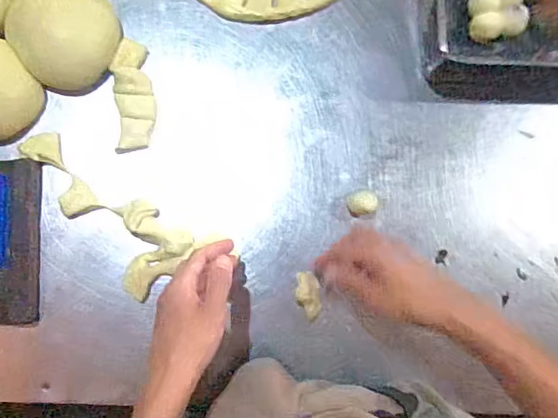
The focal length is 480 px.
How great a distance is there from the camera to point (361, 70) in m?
0.611

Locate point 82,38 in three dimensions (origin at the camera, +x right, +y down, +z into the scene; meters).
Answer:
(-0.239, -0.207, 0.566)

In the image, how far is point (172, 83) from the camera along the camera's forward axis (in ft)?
1.947

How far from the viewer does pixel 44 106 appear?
0.558 m

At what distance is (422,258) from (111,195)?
0.377 metres

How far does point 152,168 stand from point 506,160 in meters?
0.432

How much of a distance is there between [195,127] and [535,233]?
1.403 feet

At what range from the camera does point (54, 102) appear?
561mm

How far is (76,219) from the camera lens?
0.557 metres

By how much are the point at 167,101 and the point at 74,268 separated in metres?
0.237

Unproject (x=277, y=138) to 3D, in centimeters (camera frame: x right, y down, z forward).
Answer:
(-0.3, -8.9, 61.0)

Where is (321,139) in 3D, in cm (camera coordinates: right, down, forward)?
(5.1, -8.6, 60.4)

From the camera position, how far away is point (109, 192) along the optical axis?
0.566 m

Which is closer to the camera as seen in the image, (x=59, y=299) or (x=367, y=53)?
(x=59, y=299)

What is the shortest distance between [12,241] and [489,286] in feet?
1.870

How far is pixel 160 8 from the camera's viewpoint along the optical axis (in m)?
0.591

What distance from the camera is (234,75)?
1.990 feet

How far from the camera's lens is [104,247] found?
564 millimetres

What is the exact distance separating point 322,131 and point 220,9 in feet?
0.656
